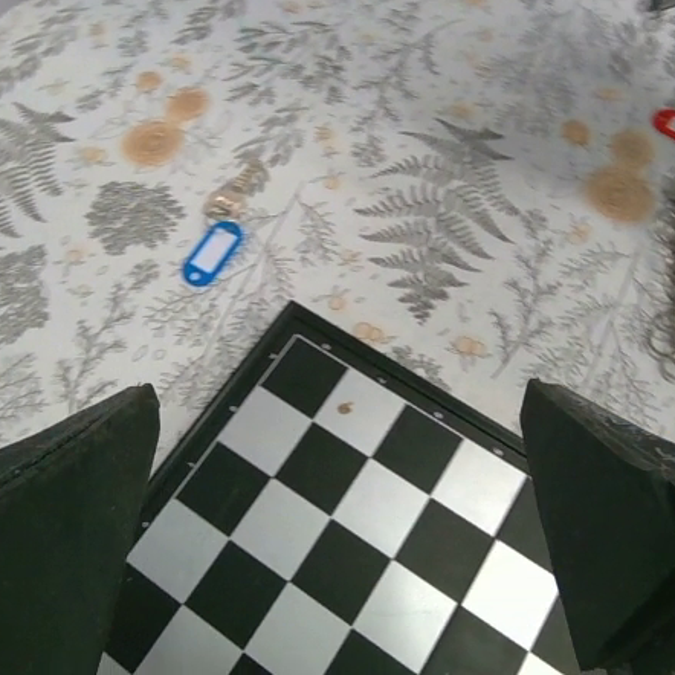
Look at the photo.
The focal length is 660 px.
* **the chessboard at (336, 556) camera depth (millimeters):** 313
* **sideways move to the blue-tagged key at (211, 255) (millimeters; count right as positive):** -82
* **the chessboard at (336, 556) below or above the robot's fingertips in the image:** below
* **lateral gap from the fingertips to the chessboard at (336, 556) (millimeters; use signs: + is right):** -3
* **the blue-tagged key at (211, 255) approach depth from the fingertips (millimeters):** 209
